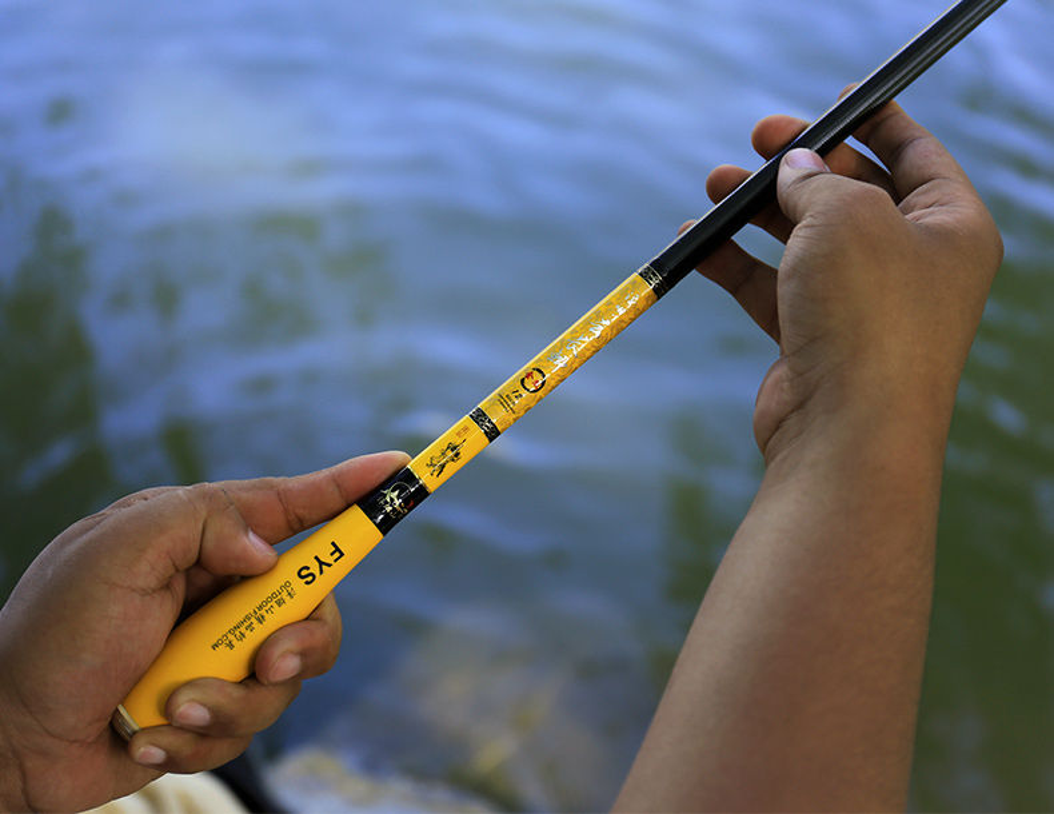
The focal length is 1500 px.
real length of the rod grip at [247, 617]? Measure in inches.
Probably 4.9 inches.
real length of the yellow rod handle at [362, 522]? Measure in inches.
Probably 10.7 inches.
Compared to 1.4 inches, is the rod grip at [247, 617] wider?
Nope
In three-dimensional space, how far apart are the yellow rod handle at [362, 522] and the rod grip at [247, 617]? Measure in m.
I get 0.056 metres.
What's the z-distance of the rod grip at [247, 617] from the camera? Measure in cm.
I'd estimate 57.0 centimetres.
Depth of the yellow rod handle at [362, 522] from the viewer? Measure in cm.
It's 58.3 centimetres away.
